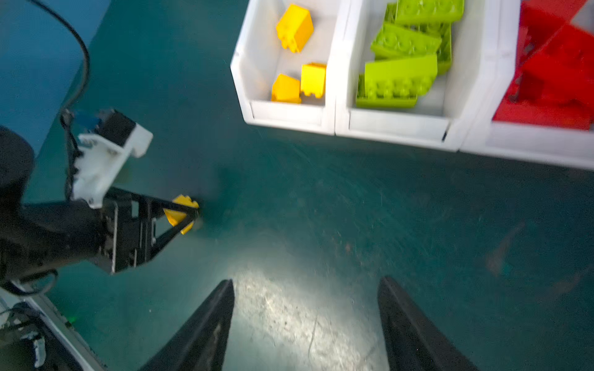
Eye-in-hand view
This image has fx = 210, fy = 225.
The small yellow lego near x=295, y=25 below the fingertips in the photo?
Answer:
No
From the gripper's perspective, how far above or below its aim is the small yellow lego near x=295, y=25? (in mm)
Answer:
Up: 134 millimetres
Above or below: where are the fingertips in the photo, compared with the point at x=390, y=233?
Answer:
Below
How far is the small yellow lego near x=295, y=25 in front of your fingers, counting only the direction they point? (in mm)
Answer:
266 millimetres
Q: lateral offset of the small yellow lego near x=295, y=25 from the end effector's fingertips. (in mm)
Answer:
Left: 7 millimetres
